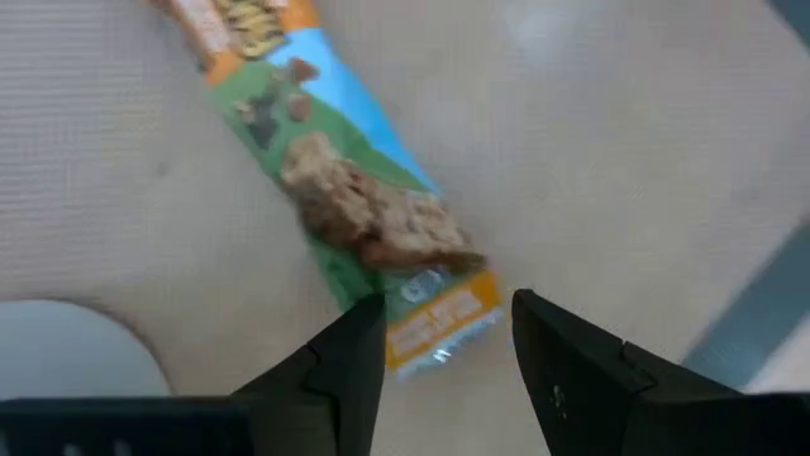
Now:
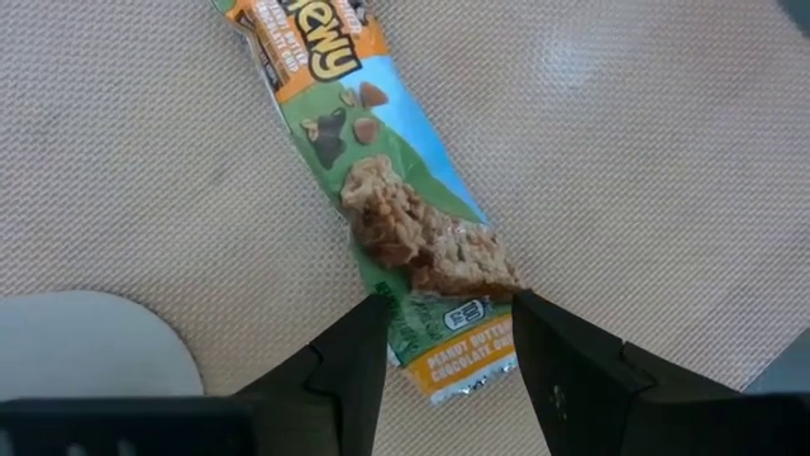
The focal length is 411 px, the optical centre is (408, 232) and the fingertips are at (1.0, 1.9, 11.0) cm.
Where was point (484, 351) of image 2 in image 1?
[446, 321]
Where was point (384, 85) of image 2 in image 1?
[315, 59]
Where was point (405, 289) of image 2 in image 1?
[356, 266]
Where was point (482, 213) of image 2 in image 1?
[430, 180]
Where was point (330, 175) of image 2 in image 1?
[269, 156]
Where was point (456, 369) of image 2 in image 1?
[419, 341]
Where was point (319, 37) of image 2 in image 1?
[241, 13]
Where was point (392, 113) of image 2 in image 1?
[328, 87]
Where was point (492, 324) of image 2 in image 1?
[452, 294]
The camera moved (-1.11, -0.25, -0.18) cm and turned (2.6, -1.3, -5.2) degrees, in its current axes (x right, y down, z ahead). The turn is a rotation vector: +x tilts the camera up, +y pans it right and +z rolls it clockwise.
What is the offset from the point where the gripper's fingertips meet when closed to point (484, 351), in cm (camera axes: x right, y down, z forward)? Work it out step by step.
Same point in image 1: (446, 321)
Lens distortion: small
Without the rotation = (446, 321) rotated by (-2.6, 1.3, 5.2) degrees = (447, 344)
Shift in x = 447 - 484 = -37 px
Pixels from centre = 447 - 408 = 39 px
Depth = (focal length * move right - pixels from centre * move ahead) / shift = (411 * (-1.11) - 39 * (-0.18)) / (-37) = (-456.21 - (-7.02)) / (-37) = -449.19 / (-37) = 12.1 cm
Right of the camera = (x - centre x) * depth / focal length = (484 - 408) * 12.1 / 411 = 2.2 cm
Down from the camera = (y - centre y) * depth / focal length = (351 - 232) * 12.1 / 411 = 3.5 cm
From the fingertips = (right, down, depth) - fingertips = (2.2, 3.5, 12.1) - (1.0, 1.9, 11.0) = (1.2, 1.6, 1.1) cm
Between the fingers? no
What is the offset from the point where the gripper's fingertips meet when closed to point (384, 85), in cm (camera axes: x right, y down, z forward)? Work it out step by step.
Same point in image 1: (315, 59)
Lens distortion: small
Without the rotation = (315, 59) rotated by (-2.6, 1.3, 5.2) degrees = (341, 74)
Shift in x = 341 - 384 = -43 px
Pixels from centre = 341 - 408 = -67 px
Depth = (focal length * move right - pixels from centre * move ahead) / shift = (411 * (-1.11) - (-67) * (-0.18)) / (-43) = (-456.21 - 12.06) / (-43) = -468.27 / (-43) = 10.9 cm
Right of the camera = (x - centre x) * depth / focal length = (384 - 408) * 10.9 / 411 = -0.6 cm
Down from the camera = (y - centre y) * depth / focal length = (85 - 232) * 10.9 / 411 = -3.9 cm
From the fingertips = (right, down, depth) - fingertips = (-0.6, -3.9, 10.9) - (1.0, 1.9, 11.0) = (-1.6, -5.8, -0.1) cm
Between the fingers? no
